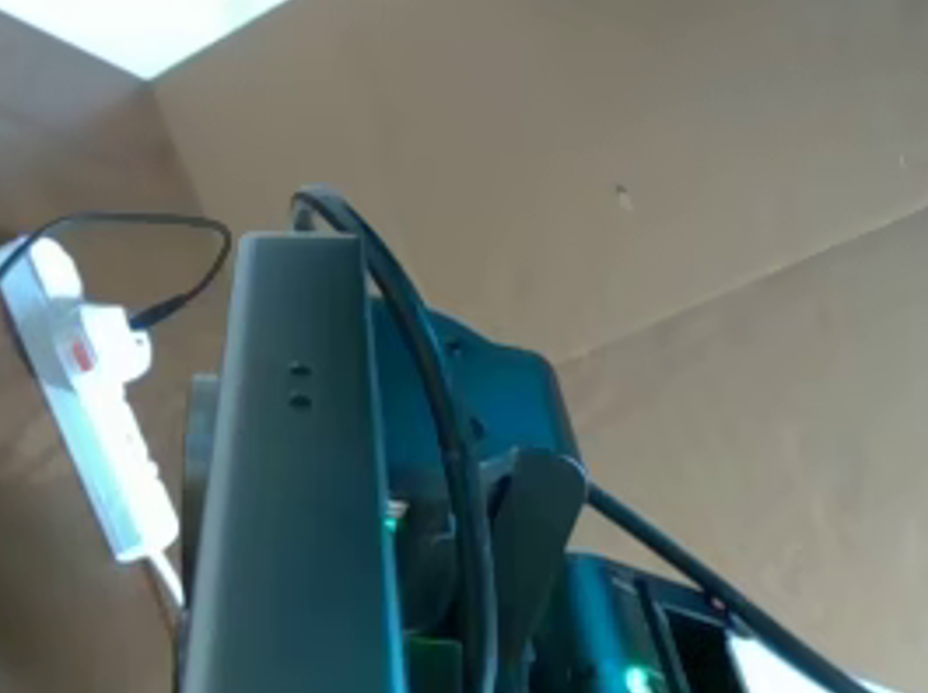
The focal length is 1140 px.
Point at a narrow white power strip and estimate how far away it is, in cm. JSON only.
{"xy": [82, 344], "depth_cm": 66.9}
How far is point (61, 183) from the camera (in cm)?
84.1
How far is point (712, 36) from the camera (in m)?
0.956
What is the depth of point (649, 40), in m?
0.973
